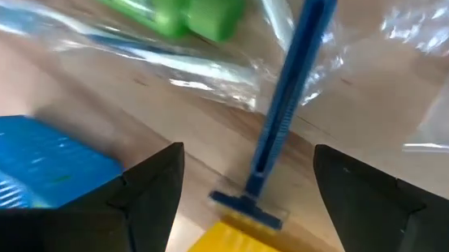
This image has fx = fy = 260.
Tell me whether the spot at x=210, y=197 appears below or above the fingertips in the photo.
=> Below
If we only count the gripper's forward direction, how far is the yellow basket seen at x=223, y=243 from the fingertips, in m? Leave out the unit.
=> 0.014
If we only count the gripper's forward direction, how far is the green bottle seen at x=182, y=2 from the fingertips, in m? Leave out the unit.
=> 0.012
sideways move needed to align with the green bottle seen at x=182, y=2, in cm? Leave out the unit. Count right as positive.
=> -2.8
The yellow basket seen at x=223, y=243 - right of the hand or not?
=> No
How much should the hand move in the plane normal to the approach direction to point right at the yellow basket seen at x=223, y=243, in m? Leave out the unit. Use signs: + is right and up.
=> (-0.013, -0.059)
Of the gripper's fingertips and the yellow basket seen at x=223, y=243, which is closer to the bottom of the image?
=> The yellow basket seen at x=223, y=243
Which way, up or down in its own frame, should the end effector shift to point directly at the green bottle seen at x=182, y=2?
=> up
